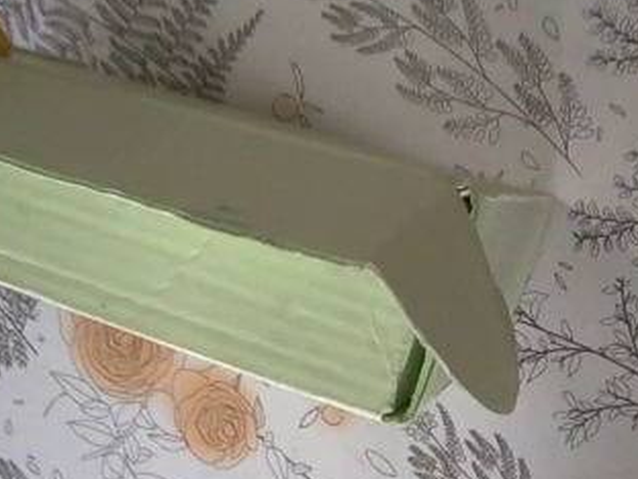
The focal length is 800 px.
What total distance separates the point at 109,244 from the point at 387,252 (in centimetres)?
6.6

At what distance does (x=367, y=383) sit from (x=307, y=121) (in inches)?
5.12

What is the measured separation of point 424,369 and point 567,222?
0.343ft

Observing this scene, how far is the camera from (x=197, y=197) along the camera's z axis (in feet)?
0.341

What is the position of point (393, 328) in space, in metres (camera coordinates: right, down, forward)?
(0.012, 0.014, 0.125)

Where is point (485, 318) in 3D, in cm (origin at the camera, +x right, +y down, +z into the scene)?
(2.5, 1.2, 11.7)

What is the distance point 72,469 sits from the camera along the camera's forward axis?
0.276m

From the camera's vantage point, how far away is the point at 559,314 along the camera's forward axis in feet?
0.700

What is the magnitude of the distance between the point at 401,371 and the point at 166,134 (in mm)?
52

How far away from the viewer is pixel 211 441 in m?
0.256

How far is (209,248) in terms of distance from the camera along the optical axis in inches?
5.40

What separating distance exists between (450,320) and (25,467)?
0.731 ft

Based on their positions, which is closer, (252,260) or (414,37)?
(252,260)

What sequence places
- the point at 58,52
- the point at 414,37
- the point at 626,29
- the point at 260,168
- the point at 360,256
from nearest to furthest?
1. the point at 360,256
2. the point at 260,168
3. the point at 626,29
4. the point at 414,37
5. the point at 58,52

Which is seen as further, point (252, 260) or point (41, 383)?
point (41, 383)

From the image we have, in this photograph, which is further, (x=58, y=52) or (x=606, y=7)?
(x=58, y=52)

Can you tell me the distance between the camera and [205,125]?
13.3 centimetres

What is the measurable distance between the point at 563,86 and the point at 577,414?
0.090m

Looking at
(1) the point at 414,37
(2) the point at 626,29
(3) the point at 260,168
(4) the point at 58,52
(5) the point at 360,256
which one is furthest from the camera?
(4) the point at 58,52

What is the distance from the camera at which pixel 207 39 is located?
0.257 metres

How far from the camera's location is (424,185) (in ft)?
0.384

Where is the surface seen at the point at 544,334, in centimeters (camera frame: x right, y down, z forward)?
(6.3, 2.6, 21.5)

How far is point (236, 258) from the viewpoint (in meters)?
0.135
